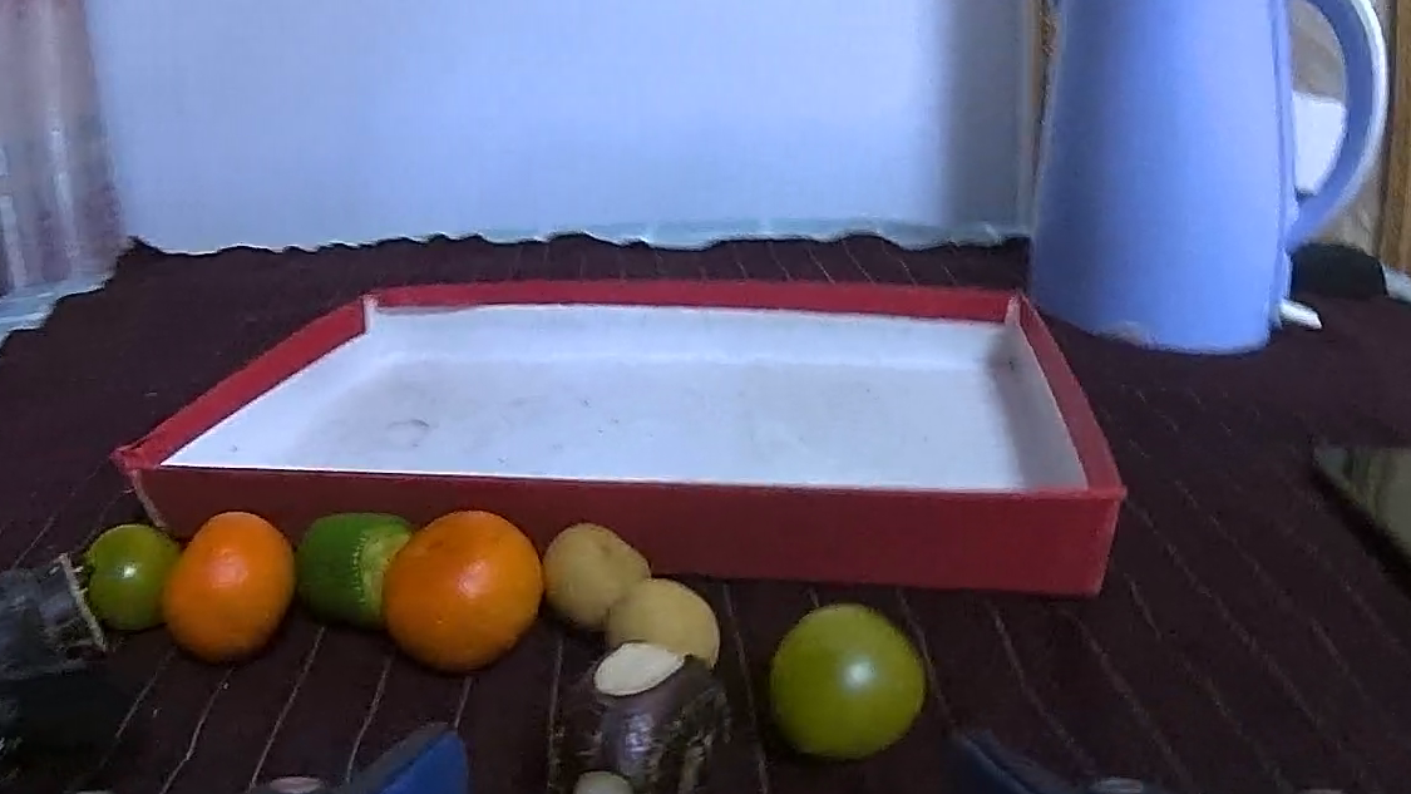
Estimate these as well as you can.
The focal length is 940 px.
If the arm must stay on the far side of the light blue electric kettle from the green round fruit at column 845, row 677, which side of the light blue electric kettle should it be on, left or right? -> Right
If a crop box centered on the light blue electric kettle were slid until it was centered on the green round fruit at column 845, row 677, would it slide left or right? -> Left
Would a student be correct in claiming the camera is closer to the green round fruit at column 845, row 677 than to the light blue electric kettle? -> Yes
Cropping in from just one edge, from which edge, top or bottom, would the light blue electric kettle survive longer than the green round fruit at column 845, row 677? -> Bottom
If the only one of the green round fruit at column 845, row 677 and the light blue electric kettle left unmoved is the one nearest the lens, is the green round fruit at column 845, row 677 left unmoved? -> Yes
